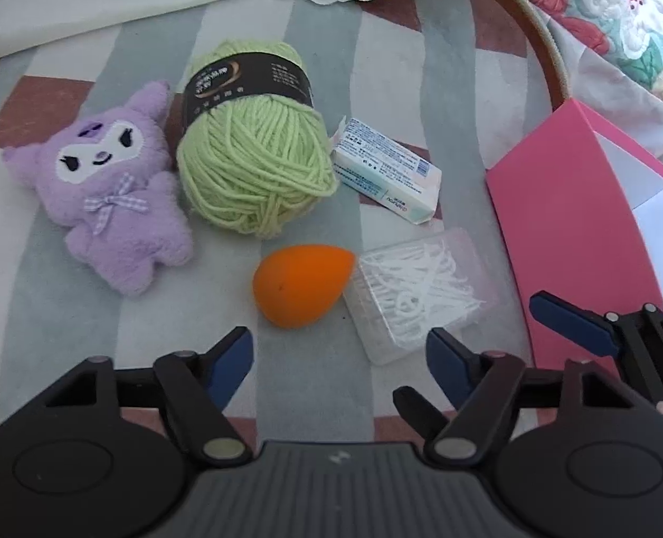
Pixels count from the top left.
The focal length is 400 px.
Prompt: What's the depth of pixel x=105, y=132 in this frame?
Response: 16.9 cm

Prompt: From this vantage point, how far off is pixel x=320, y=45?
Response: 29.4 cm

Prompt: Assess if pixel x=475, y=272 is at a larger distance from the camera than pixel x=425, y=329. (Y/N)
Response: Y

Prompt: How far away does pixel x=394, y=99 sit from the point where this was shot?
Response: 31.8 cm

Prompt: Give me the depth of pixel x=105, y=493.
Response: 4.7 cm

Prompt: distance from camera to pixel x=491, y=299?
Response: 23.6 cm

